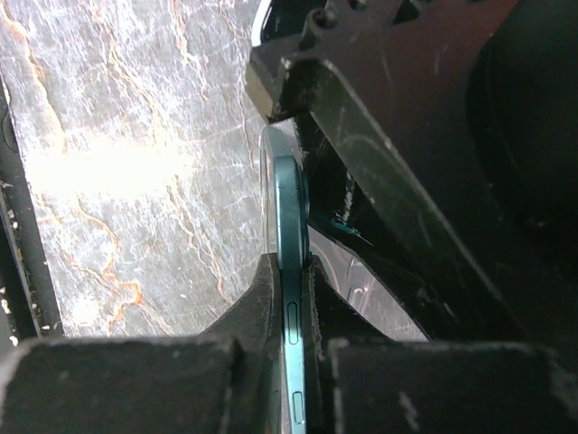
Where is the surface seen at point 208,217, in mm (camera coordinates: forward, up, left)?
(195, 0, 40)

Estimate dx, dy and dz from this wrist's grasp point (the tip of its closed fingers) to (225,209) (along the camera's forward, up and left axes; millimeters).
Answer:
(45, 22, 33)

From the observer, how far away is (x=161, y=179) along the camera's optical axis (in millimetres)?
185

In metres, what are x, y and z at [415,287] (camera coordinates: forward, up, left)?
(0.096, -0.018, -0.032)

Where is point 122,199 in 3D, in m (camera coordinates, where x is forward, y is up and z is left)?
(0.186, 0.008, 0.079)

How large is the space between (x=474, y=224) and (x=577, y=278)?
0.013 meters

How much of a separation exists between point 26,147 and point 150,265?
0.076 metres

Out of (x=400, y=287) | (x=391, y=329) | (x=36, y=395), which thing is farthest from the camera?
(x=391, y=329)

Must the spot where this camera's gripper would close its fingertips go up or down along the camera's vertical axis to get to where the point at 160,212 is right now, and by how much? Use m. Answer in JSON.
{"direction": "up", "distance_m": 0.020}

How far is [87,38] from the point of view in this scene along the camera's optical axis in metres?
0.159

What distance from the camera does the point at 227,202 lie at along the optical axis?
193mm

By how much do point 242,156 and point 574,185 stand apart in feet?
0.514

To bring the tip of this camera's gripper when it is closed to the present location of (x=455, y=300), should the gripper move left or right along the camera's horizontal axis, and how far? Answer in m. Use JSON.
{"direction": "right", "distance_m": 0.020}

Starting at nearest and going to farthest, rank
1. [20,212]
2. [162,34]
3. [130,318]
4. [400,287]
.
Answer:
[400,287] → [162,34] → [20,212] → [130,318]

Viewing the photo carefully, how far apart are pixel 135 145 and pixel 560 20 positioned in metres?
0.169

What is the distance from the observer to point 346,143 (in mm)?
59

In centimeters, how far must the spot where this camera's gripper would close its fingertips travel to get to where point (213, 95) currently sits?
8.4

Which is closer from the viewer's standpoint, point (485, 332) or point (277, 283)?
point (485, 332)

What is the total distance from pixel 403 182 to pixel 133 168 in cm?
15.8

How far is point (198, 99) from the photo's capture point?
173 mm

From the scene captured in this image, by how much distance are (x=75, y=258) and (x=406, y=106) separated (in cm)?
18.9

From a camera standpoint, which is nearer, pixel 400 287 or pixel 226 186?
pixel 400 287

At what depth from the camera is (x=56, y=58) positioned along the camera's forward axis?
0.527ft

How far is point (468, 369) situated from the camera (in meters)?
0.032

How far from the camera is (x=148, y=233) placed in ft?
0.635

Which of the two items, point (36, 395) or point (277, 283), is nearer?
point (36, 395)

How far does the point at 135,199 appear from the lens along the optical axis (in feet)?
0.612
